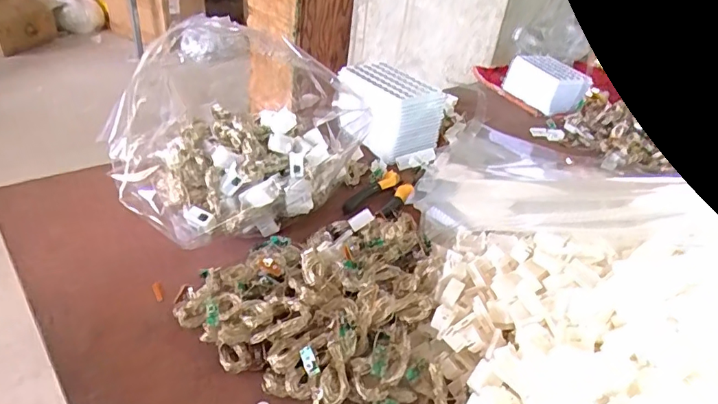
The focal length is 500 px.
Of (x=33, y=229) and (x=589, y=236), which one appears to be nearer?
(x=589, y=236)

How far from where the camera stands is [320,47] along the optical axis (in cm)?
134.8

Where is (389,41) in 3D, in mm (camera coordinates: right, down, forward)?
(76, -401, 1261)

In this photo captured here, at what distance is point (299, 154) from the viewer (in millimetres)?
549

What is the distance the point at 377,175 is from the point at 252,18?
2.979 ft

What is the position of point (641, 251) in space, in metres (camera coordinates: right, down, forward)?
(0.221, 0.039, 0.395)

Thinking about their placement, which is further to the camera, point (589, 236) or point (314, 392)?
point (589, 236)

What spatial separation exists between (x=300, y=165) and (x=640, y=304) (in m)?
0.34

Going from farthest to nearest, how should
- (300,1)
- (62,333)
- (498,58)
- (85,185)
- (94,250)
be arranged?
1. (300,1)
2. (498,58)
3. (85,185)
4. (94,250)
5. (62,333)

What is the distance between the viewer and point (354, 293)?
0.45 meters

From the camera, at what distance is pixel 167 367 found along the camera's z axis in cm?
39.1

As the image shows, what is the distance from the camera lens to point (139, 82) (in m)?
0.46

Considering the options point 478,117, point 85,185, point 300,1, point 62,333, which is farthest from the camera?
point 300,1

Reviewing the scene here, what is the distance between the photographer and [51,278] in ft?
1.46

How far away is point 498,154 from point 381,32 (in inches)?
25.17

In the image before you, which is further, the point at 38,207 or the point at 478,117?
the point at 478,117

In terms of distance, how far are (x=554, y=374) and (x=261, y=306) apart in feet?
0.74

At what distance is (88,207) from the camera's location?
1.725 ft

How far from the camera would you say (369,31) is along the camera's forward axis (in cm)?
129.5

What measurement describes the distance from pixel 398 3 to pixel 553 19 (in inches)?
14.03

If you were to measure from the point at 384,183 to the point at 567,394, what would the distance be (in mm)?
346

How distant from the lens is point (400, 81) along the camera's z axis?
72.4 centimetres

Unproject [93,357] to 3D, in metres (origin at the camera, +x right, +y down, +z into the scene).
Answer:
(-0.208, 0.122, 0.394)
